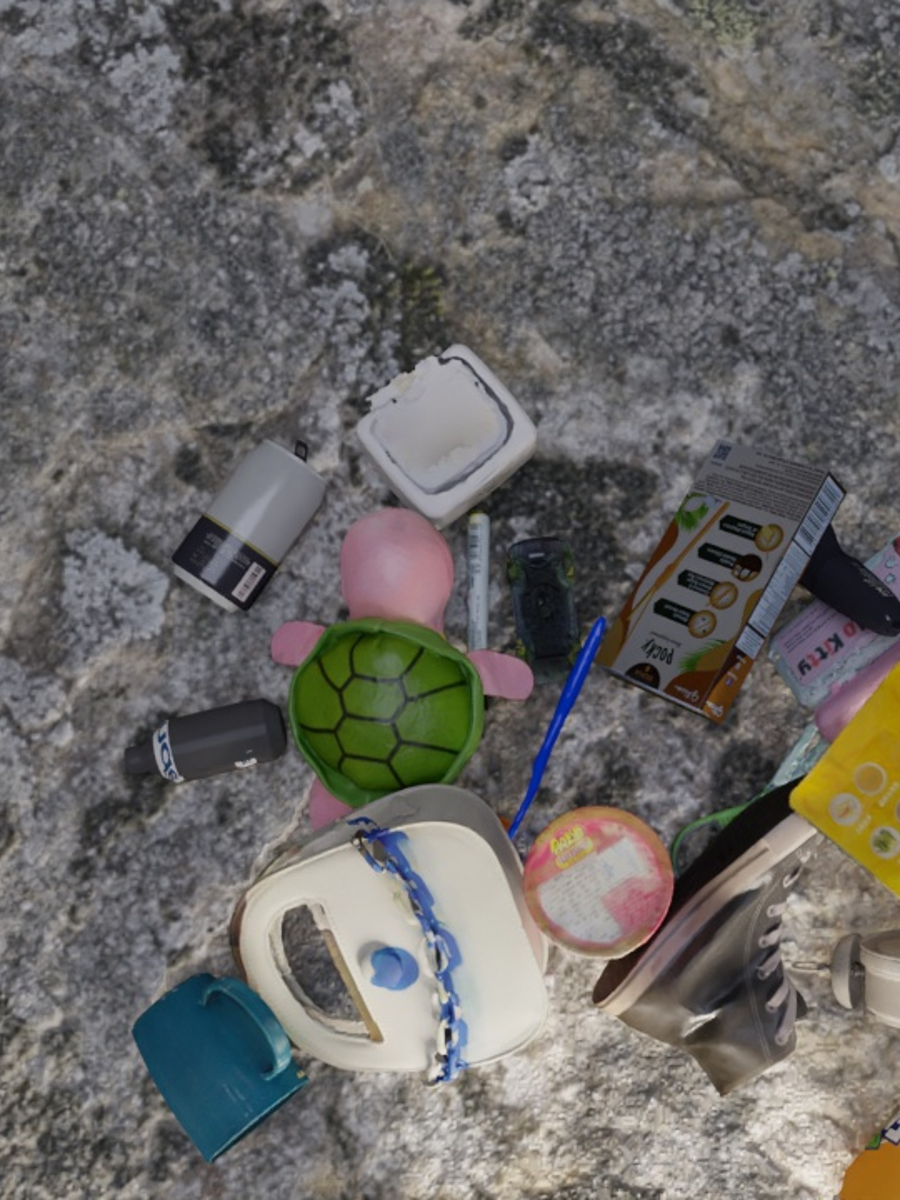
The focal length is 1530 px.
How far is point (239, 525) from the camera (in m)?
1.05
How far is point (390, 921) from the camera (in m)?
0.97
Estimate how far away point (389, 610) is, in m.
1.01
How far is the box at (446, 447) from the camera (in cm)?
108.6
